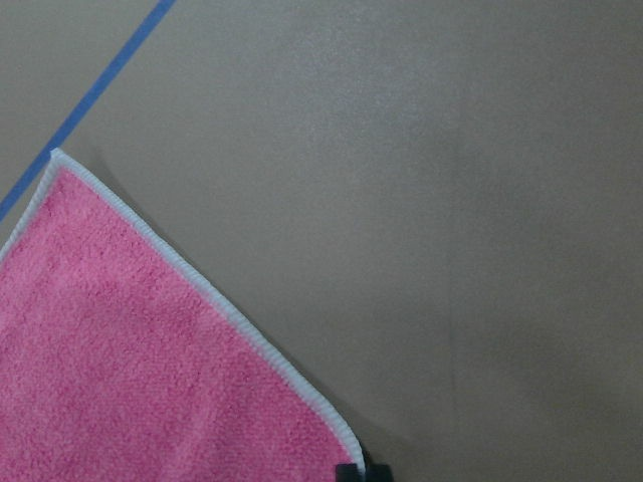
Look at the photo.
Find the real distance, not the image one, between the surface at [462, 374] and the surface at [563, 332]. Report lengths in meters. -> 0.036
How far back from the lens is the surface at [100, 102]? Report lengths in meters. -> 0.258
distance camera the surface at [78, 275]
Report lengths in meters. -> 0.234
